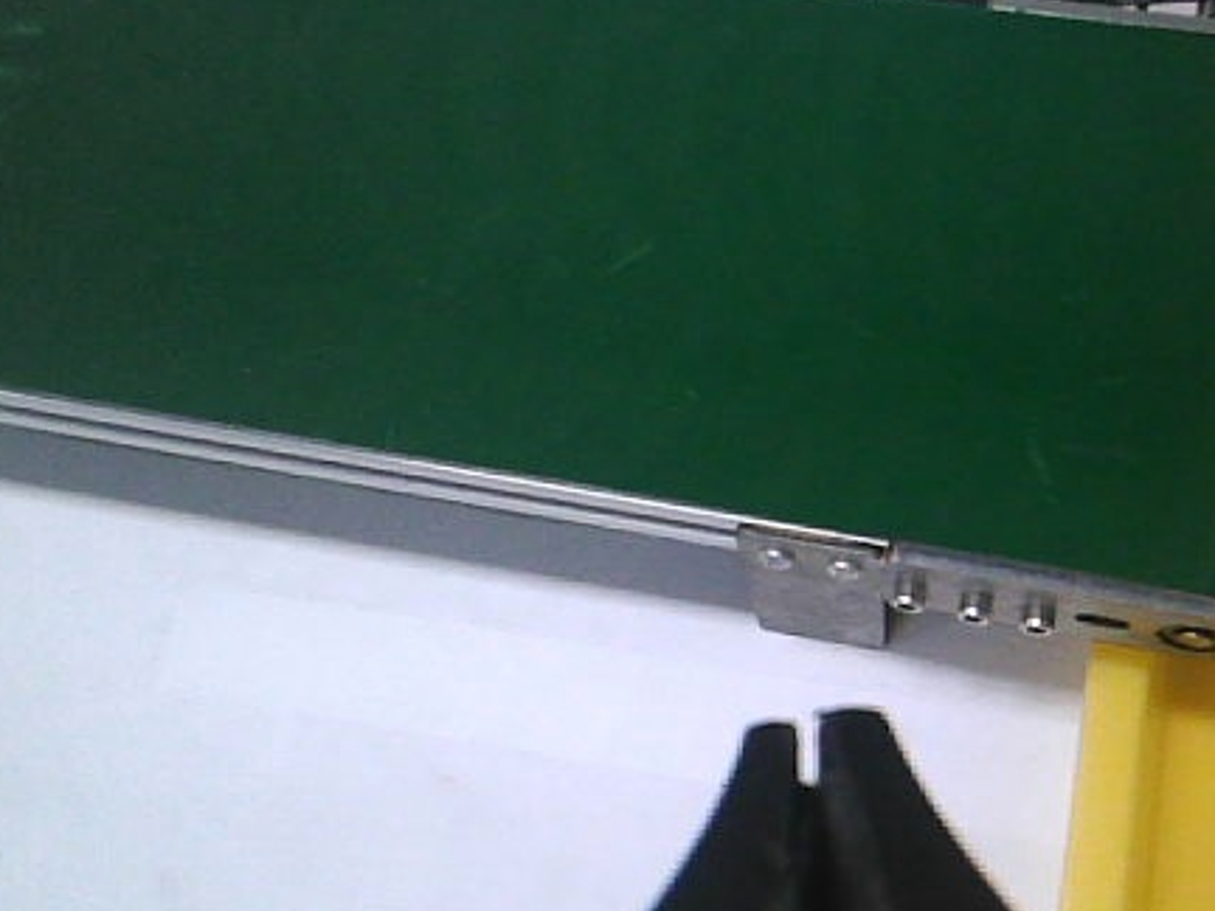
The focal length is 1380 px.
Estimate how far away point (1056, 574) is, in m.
0.295
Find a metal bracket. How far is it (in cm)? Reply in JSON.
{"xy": [817, 580], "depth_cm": 32.0}
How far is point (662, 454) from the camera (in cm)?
31.0
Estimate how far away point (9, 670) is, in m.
0.371
